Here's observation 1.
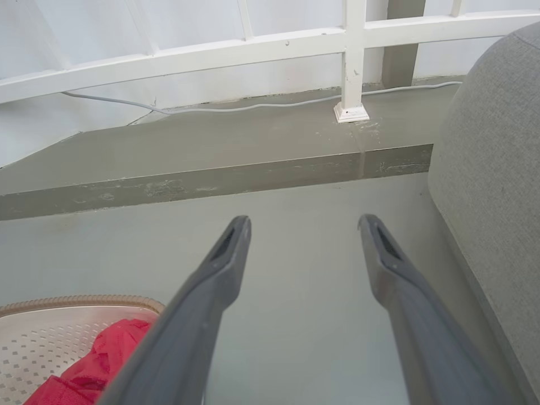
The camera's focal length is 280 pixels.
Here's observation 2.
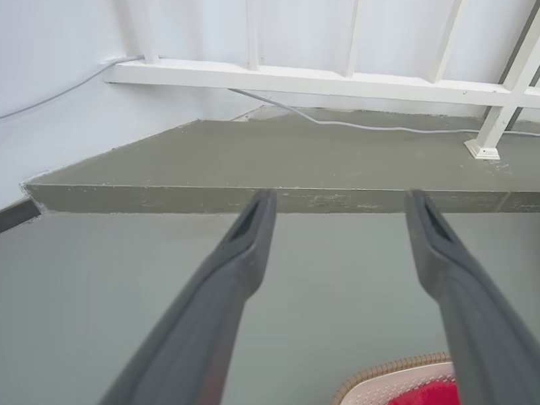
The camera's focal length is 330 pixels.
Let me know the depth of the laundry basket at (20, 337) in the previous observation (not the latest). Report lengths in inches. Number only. 12.8
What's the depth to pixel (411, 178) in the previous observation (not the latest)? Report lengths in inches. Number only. 21.8
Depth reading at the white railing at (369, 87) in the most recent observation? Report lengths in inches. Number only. 24.8
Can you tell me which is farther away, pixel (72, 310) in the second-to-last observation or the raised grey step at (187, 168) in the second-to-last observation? raised grey step at (187, 168) in the second-to-last observation
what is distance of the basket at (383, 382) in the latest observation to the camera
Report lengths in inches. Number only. 15.0
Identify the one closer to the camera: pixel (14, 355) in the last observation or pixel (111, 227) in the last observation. pixel (14, 355) in the last observation
